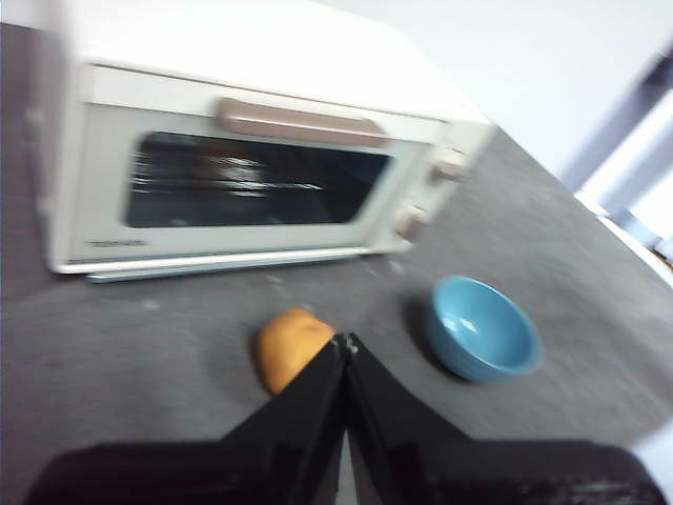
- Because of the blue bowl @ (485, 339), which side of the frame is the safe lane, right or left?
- left
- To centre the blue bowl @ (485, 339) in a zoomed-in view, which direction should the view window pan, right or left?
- right
